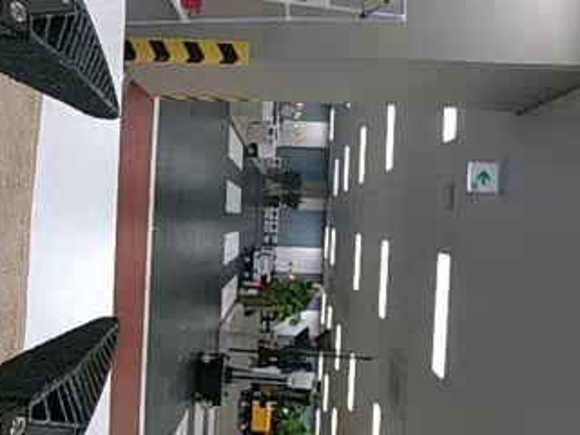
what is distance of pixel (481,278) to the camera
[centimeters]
333.8 centimeters
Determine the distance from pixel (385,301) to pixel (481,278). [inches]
122.7 inches
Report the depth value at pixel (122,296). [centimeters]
259.9 centimeters
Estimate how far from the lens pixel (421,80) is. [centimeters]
236.4 centimeters
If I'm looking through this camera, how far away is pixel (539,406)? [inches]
99.3 inches
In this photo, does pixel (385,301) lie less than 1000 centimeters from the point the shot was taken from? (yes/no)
yes
